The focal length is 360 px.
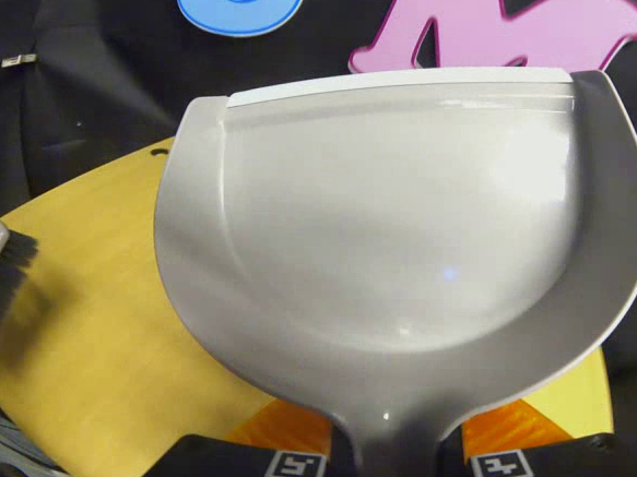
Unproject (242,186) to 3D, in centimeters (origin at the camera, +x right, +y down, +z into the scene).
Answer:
(-3.9, -2.8, 16.9)

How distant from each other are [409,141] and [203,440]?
5.92 inches

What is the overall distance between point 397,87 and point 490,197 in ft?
0.231

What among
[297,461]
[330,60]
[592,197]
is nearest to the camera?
[297,461]

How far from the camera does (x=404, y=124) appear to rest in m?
0.146

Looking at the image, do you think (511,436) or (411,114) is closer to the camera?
(511,436)

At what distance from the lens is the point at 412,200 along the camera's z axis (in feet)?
0.476

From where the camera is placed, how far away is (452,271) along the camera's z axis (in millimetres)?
138

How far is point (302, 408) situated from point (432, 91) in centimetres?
15.6

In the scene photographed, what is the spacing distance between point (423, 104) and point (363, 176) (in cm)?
4.7

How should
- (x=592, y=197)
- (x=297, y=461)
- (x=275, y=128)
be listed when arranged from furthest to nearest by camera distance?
1. (x=275, y=128)
2. (x=592, y=197)
3. (x=297, y=461)

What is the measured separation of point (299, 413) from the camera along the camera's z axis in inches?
4.17

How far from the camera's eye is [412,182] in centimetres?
14.5

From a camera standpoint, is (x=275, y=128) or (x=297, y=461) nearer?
(x=297, y=461)

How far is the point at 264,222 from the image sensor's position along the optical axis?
0.538 ft

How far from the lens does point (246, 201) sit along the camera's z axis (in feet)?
0.550

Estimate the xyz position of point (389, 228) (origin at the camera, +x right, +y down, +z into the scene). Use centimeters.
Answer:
(3.0, -0.5, 14.7)

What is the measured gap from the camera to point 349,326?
0.485ft

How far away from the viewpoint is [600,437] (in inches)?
2.15

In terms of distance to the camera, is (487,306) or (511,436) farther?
(487,306)

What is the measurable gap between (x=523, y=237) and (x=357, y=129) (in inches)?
3.65

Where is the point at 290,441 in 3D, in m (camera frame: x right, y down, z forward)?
(-0.012, 0.068, 0.088)

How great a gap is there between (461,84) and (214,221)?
137 millimetres
